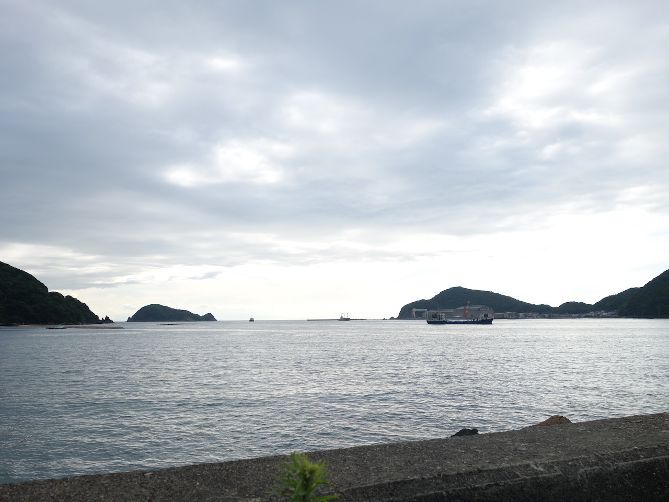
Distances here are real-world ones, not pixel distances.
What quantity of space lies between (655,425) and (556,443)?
1.65 metres

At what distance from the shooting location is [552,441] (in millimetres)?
4879

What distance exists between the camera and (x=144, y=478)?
13.4 ft

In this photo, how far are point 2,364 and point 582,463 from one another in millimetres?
60994

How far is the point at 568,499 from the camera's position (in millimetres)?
3977

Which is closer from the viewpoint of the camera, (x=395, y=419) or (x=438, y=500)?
(x=438, y=500)

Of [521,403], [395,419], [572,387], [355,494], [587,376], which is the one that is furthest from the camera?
[587,376]

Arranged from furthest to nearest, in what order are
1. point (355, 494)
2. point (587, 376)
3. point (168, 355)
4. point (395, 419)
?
1. point (168, 355)
2. point (587, 376)
3. point (395, 419)
4. point (355, 494)

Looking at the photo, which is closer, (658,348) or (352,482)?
(352,482)

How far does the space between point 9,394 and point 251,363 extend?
82.7 ft

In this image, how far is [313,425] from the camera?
829 inches

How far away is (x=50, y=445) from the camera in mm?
17750

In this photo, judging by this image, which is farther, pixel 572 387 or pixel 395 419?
pixel 572 387

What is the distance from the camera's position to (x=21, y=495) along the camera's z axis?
149 inches

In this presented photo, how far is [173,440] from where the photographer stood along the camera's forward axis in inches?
727

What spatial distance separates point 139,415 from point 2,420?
21.8 ft

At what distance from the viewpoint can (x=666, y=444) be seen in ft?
15.0

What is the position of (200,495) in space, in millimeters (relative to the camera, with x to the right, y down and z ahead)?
(-1164, 2130, 3738)

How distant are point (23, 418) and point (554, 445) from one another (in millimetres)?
26924

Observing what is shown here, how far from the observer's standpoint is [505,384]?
3469 cm

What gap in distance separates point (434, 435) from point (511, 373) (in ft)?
85.9

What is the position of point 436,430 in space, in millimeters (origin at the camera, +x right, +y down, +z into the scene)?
(4784, 8381, 20078)

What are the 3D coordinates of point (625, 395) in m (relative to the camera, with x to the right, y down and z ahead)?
(20.26, 10.01, 29.81)
